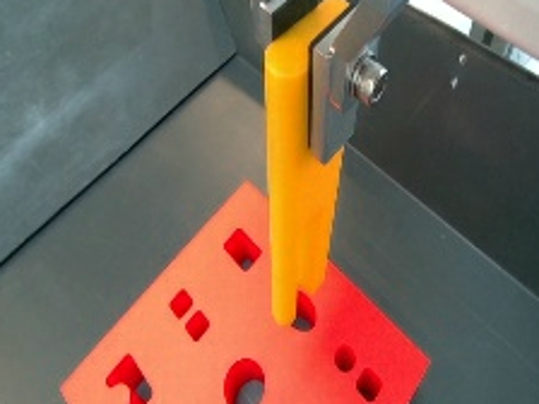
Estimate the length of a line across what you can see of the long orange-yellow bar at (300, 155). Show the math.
Real size: about 13.4 cm
Endpoints: (297, 292), (305, 18)
Size in pixels = sqrt((305 - 297)^2 + (292 - 18)^2) = 274 px
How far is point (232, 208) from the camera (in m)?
0.405
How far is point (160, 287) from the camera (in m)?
0.368
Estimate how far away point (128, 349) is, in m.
0.342
